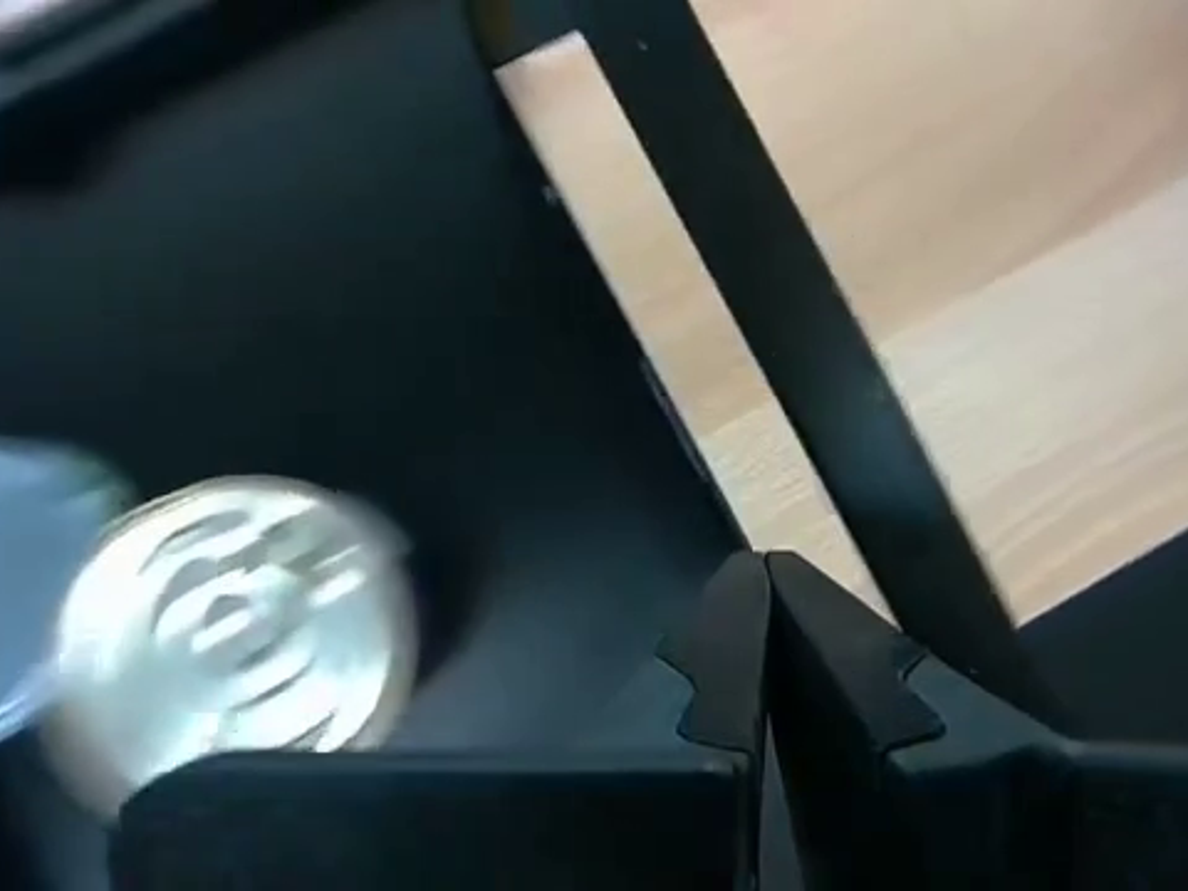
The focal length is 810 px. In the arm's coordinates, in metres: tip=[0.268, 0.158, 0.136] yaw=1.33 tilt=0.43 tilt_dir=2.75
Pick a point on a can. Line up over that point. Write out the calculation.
Can: pixel (238, 617)
Spot straight below the gripper: (712, 556)
Gap right in the image ≈ -0.121 m
Gap up in the image ≈ -0.015 m
Image right, in the arm's axes = (cos(yaw), sin(yaw)) = (cos(1.33), sin(1.33)) = (0.238, 0.971)
Image up, in the arm's axes = (-sin(yaw), cos(yaw)) = (-0.971, 0.238)
Move = gap right · image right + gap up · image up = -0.121 · (0.238, 0.971) + (-0.015) · (-0.971, 0.238) = (-0.014, -0.121) m
Target = tip + move = (0.268, 0.158) + (-0.014, -0.121) = (0.254, 0.037) m
Length of the move = √((-0.014)² + (-0.121)²) = 0.122 m
Lined up before moving (within 0.02 m)? 0.122 ≥ 0.02, so no
